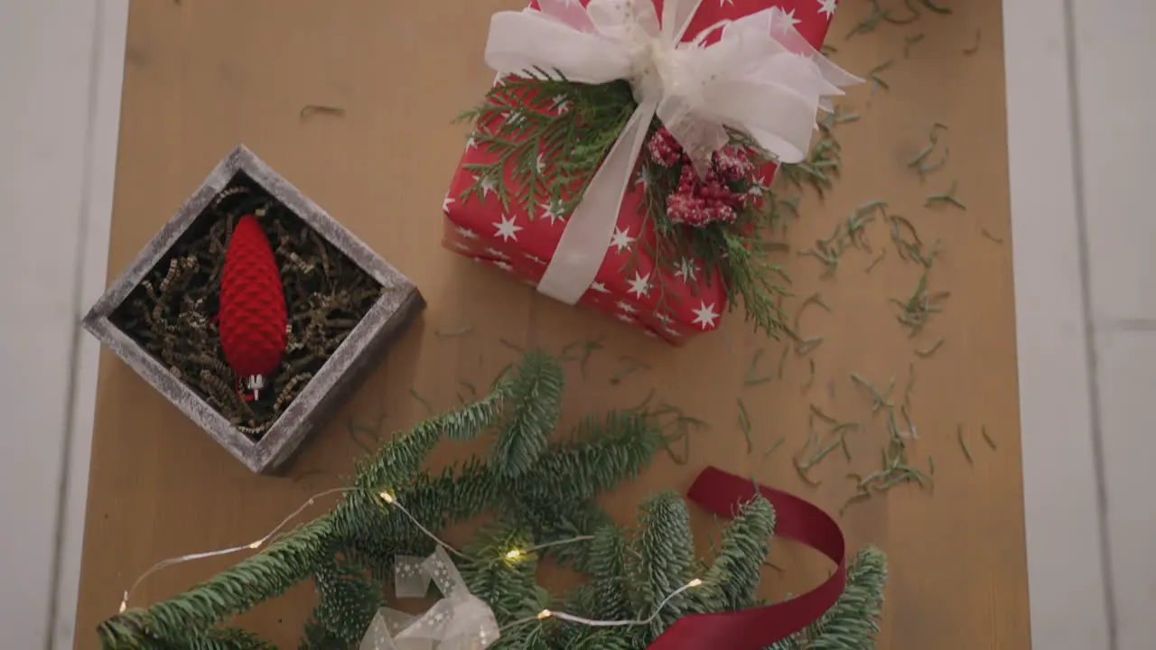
Question: Looking at the picture, what's the actual width of the rustic wooden frame box at (333, 366)? Report lengths in cm.
Answer: 16 cm

Question: Looking at the picture, what's the actual width of the red knitted pine cone ornament at (252, 303)? Report lengths in cm.
Answer: 4 cm

Question: Give me the depth of the cedar sprig on gift at (685, 229). Report lengths in cm.
Answer: 68 cm

Question: what's the real distance the string of fairy lights at (429, 534) to the cedar sprig on gift at (685, 229)
Report lengths in cm.
Answer: 24 cm

